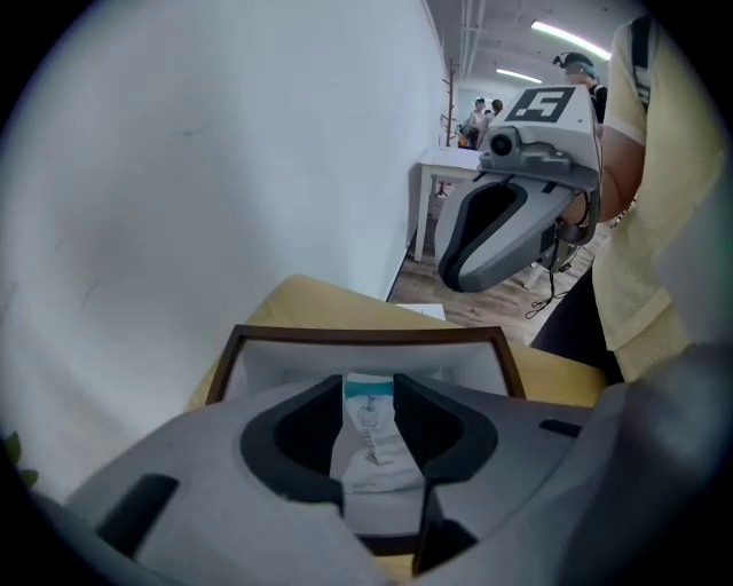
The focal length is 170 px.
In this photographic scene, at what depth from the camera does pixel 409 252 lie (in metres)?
1.333

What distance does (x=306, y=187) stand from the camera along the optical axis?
25.9 cm

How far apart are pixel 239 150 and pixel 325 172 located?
174 mm

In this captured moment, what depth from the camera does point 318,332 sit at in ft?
0.350

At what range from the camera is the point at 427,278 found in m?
1.148

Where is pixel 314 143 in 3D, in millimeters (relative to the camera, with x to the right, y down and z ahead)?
(-88, -257, 235)

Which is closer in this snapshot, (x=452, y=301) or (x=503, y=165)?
(x=503, y=165)

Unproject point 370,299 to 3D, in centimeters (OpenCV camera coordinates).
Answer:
(0.6, 0.9, 24.3)

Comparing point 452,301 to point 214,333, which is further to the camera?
point 452,301

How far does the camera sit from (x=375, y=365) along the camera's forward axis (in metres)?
0.117

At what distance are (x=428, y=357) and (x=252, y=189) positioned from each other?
266 mm

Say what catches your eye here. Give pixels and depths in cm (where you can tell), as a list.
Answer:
- white teal-striped packet (369, 441)
- shallow dark-brown-rimmed box (367, 333): 10.6 cm

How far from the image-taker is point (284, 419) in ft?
0.165

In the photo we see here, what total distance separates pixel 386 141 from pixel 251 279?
597 millimetres

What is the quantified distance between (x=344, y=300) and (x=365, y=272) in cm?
40.0

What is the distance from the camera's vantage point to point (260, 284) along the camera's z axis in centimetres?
23.6

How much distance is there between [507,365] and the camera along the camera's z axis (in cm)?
8.5

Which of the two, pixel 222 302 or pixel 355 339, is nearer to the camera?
pixel 355 339
